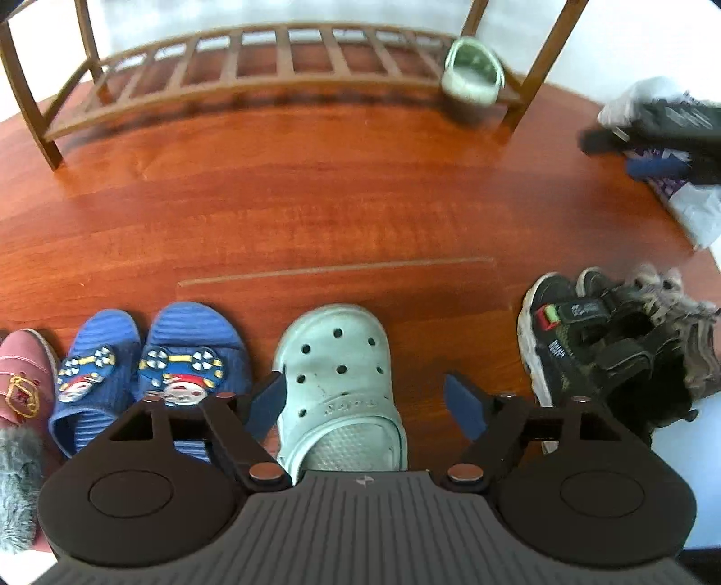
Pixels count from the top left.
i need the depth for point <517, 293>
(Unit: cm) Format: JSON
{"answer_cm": 30.9}

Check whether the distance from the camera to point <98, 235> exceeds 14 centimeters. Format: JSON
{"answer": true}

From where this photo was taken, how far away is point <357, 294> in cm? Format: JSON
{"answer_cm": 27.8}

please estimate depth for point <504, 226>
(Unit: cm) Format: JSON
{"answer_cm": 34.4}

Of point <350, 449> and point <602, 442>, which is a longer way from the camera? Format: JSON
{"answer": "point <350, 449>"}

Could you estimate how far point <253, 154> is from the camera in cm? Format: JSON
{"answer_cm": 32.7}

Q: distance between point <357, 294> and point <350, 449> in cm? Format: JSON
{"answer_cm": 13.5}

